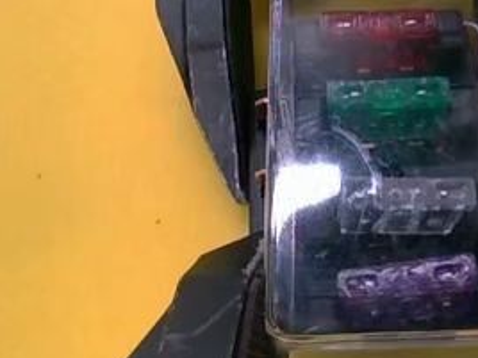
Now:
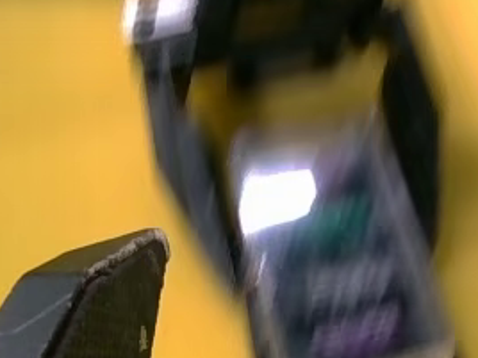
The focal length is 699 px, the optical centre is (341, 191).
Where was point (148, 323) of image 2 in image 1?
on the gripper
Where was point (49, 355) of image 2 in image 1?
on the gripper
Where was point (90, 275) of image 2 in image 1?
on the gripper
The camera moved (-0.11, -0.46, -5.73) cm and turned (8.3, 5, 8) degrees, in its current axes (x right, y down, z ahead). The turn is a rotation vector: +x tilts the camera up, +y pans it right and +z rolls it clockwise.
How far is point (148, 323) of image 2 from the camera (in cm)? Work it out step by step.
In image 1: it moves with the camera, so can't triangulate
Estimated depth ~ 9.6 cm
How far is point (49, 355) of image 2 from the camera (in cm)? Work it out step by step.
In image 1: it moves with the camera, so can't triangulate
Estimated depth ~ 6.5 cm
